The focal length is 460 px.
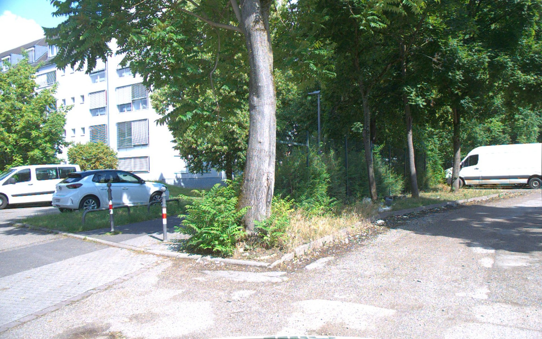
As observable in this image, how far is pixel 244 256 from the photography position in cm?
738

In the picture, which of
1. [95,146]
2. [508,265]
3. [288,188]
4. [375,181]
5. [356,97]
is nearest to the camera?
[508,265]

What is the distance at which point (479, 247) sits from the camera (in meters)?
8.27

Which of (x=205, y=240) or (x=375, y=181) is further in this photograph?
(x=375, y=181)

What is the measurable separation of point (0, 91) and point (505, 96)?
2929 cm

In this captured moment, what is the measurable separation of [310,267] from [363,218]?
4.85 meters

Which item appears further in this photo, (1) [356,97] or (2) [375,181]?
(2) [375,181]

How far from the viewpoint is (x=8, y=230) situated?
1170 centimetres

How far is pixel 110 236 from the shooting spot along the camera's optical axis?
33.1ft

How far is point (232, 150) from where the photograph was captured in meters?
22.9

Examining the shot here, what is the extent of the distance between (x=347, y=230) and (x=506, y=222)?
14.9ft

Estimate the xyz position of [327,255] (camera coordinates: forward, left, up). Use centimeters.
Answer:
(773, -88, -143)

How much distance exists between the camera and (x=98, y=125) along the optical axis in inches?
1733

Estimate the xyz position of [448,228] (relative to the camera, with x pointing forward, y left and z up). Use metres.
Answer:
(10.48, -3.98, -1.36)

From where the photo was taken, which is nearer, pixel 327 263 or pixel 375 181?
pixel 327 263

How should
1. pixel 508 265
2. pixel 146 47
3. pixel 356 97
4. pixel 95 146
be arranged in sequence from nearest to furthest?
pixel 508 265
pixel 146 47
pixel 356 97
pixel 95 146

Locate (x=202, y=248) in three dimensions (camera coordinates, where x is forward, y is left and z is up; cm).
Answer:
(790, 126, -135)

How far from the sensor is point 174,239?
9456 mm

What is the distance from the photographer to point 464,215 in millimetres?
12948

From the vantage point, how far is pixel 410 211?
1409 cm

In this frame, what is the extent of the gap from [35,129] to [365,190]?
21.7 meters

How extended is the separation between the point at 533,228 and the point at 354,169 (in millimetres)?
5607

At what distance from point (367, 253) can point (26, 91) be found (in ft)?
90.7
